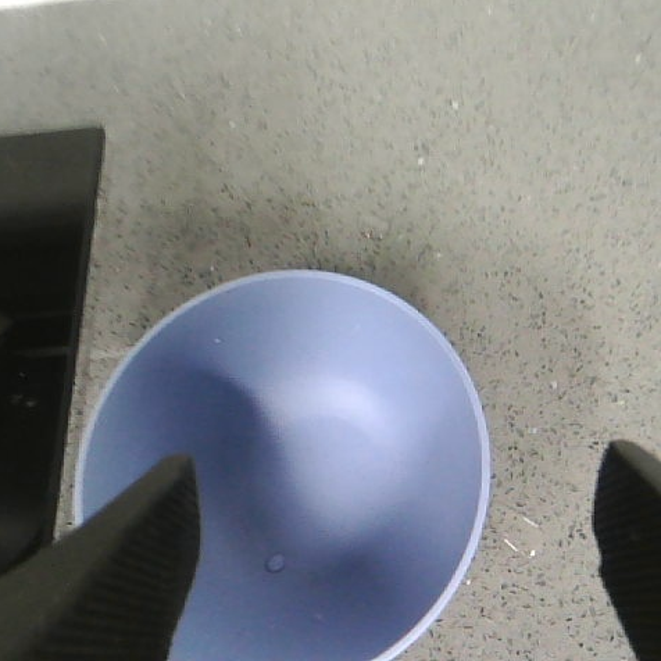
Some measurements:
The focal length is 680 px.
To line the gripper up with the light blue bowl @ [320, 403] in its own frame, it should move 35 mm left and 77 mm down.
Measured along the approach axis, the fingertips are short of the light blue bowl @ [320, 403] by 179 mm.
